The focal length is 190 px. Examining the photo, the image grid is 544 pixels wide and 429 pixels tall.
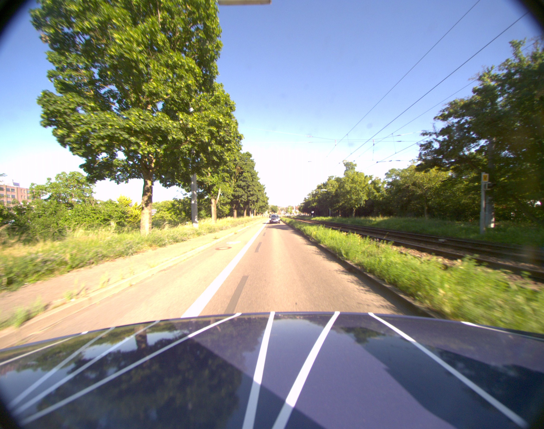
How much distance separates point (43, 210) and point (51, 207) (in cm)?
95

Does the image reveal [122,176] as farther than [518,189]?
No

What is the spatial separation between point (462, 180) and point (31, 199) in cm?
6309

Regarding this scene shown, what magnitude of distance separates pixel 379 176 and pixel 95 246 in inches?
1809

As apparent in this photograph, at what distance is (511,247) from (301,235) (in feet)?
32.7

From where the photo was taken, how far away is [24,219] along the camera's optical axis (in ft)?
87.7

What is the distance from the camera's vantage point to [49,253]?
18.4 feet

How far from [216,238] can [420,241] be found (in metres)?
12.0

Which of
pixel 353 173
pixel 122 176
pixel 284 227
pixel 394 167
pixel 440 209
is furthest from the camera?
pixel 353 173

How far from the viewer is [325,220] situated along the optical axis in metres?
36.6

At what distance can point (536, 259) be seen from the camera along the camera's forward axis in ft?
21.2

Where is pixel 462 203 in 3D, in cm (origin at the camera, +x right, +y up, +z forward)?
(2343, 159, 2365)

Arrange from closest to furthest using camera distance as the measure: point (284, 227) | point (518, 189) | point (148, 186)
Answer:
1. point (148, 186)
2. point (518, 189)
3. point (284, 227)

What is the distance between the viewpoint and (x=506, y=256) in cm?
713

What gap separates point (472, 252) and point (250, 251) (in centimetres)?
876

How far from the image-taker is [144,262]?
663cm

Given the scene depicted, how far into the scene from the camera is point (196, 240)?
12317 mm

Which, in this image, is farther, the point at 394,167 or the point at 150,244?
the point at 394,167

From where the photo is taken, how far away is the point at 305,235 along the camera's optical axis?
1253cm

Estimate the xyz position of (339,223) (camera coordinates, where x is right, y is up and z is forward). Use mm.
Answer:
(9808, -1044, 28422)

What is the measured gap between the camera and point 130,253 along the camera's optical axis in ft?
24.1

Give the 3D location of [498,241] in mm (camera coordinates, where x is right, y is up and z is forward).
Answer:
(9962, -1093, 8449)

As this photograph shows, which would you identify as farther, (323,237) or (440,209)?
(440,209)
